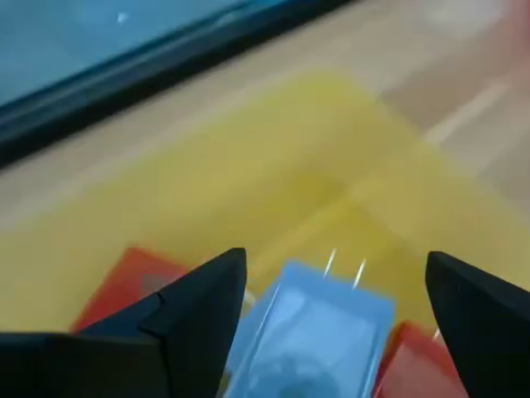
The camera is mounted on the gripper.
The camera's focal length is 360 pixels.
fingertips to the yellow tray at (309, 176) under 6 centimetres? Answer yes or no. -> No.
